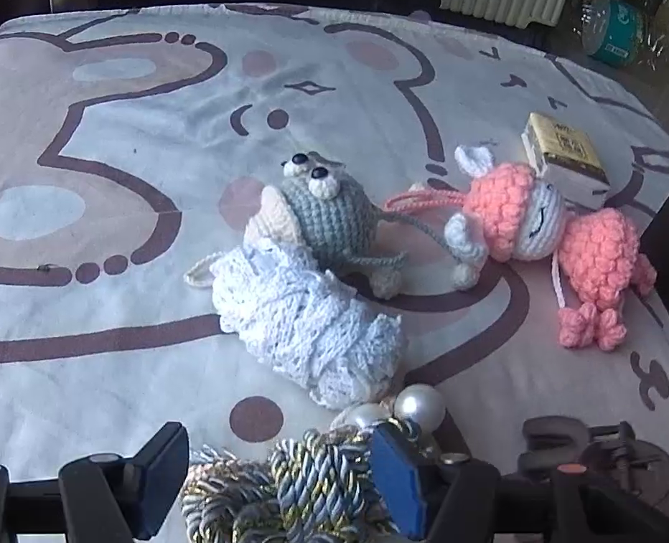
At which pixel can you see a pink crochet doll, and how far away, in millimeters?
(555, 236), 266 millimeters

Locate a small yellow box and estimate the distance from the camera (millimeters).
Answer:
(565,153), 346 millimeters

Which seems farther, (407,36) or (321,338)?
(407,36)

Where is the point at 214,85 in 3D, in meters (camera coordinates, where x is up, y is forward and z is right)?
(0.136, 0.367, -0.085)

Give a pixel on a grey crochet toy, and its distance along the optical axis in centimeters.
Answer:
(332, 214), 22.7 centimeters

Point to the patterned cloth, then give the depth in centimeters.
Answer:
(31, 218), 25.5 centimeters

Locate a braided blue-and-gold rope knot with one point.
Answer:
(282, 505)

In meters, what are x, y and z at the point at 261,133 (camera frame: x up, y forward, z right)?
(0.089, 0.333, -0.045)

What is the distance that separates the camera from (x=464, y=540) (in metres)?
0.071

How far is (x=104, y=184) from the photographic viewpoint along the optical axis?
0.916 ft

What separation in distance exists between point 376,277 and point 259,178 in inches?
3.85

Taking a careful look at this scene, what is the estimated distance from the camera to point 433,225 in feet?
0.987

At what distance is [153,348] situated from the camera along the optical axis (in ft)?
0.711

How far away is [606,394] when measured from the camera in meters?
0.244

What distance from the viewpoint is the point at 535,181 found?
0.268m

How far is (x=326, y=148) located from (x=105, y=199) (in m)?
0.139

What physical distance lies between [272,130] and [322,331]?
18.8 centimetres

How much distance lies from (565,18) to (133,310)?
1.349 meters

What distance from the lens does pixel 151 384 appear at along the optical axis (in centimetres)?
20.5

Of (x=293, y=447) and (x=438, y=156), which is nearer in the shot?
(x=293, y=447)

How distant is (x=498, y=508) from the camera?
0.270ft

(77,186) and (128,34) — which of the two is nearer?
(77,186)
